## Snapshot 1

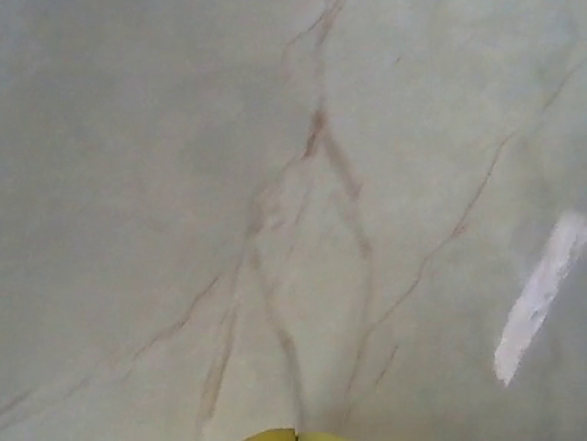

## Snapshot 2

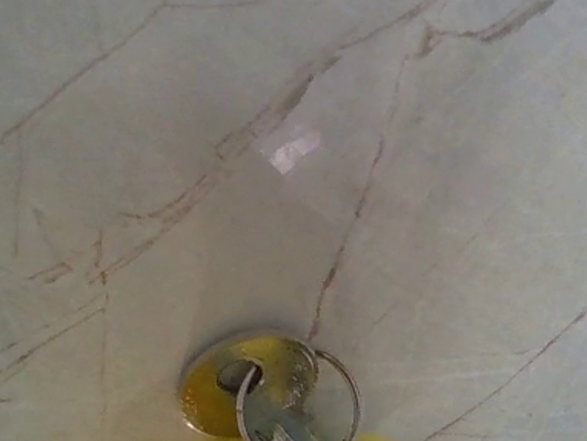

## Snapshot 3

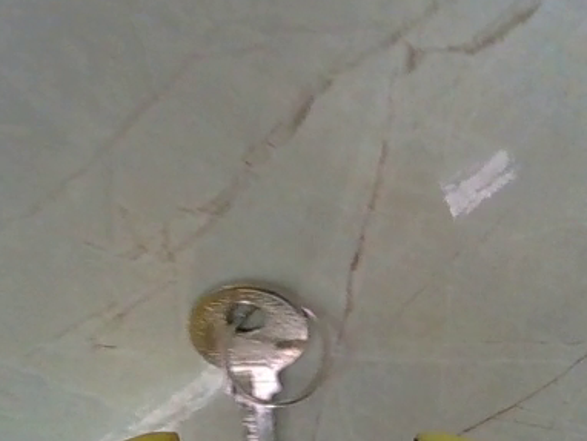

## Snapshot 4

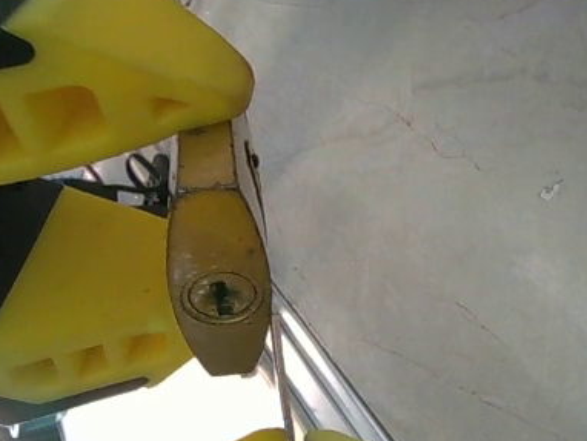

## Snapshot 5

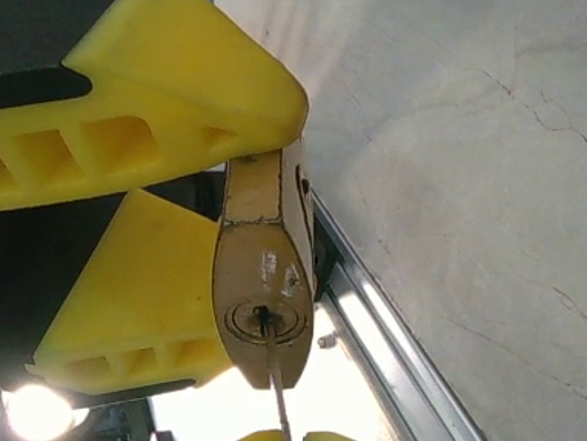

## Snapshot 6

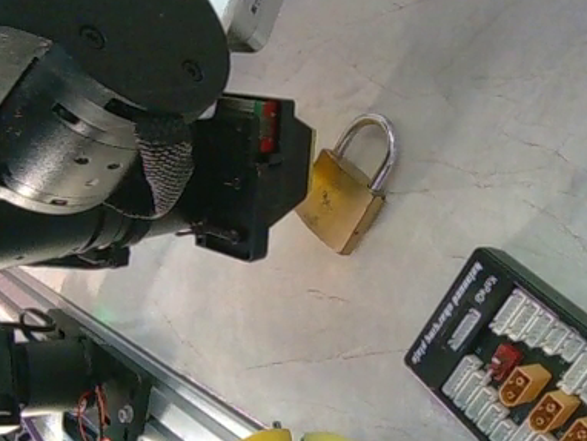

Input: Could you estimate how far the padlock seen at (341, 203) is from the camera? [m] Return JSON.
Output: {"estimate_m": 0.325}
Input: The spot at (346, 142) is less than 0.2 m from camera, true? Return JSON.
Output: {"estimate": false}
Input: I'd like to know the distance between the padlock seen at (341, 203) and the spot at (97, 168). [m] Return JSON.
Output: {"estimate_m": 0.187}
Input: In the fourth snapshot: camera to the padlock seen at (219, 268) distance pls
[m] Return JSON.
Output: {"estimate_m": 0.100}
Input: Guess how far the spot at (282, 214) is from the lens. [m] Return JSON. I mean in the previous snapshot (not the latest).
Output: {"estimate_m": 0.093}
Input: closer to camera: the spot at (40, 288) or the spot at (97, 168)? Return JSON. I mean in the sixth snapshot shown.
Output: {"estimate": "spot at (97, 168)"}
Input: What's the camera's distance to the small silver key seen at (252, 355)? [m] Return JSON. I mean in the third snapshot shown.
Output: {"estimate_m": 0.105}
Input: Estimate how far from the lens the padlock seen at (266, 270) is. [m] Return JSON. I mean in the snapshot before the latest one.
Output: {"estimate_m": 0.099}
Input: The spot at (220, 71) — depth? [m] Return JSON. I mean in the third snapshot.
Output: {"estimate_m": 0.088}
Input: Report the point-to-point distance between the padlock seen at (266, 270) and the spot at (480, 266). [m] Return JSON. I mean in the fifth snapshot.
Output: {"estimate_m": 0.237}
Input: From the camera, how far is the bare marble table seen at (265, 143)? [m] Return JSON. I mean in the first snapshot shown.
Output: {"estimate_m": 0.092}
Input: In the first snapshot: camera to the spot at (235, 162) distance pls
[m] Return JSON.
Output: {"estimate_m": 0.093}
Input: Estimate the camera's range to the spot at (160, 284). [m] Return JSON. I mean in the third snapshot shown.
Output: {"estimate_m": 0.099}
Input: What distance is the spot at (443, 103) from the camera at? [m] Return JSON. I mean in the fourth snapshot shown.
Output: {"estimate_m": 0.299}
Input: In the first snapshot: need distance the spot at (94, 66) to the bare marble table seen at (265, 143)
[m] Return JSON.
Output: {"estimate_m": 0.028}
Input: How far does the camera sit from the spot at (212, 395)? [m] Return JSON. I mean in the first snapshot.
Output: {"estimate_m": 0.100}
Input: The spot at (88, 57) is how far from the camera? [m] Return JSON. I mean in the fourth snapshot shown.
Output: {"estimate_m": 0.088}
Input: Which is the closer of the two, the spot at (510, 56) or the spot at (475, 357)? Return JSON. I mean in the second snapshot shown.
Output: {"estimate": "spot at (510, 56)"}
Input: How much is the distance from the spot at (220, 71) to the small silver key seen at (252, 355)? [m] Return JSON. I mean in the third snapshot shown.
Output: {"estimate_m": 0.048}
